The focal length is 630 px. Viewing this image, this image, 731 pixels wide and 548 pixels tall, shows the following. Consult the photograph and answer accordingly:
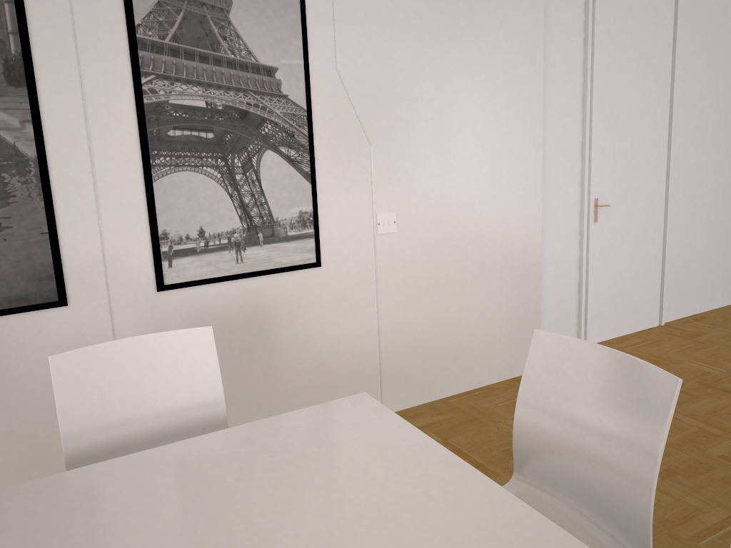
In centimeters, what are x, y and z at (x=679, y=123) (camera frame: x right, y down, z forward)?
(224, -98, 452)

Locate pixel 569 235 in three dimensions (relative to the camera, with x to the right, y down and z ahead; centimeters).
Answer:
(134, -17, 415)

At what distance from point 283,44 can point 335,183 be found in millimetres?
681

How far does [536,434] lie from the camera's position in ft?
5.98

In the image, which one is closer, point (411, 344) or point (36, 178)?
point (36, 178)

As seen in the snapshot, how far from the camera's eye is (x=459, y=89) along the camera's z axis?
3362 mm

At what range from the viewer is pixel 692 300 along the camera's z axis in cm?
490

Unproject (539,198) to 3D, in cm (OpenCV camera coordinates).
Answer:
(103, -37, 376)

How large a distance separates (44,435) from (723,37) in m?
4.99

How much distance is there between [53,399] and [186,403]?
3.27 feet

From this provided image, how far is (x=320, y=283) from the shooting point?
3140 mm

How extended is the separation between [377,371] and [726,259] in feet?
10.9

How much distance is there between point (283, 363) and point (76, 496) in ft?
5.45

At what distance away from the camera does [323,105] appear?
3.00 meters

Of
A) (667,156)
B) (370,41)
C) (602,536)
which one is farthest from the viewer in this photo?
(667,156)

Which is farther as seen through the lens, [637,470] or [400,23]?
[400,23]

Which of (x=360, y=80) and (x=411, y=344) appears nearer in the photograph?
(x=360, y=80)

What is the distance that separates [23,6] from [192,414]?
1.65m

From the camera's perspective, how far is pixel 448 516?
1.32 meters

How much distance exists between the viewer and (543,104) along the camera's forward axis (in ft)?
12.7

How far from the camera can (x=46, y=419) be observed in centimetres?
262

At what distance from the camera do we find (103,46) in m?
2.51

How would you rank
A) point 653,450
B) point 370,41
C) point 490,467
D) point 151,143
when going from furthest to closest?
point 370,41 → point 490,467 → point 151,143 → point 653,450
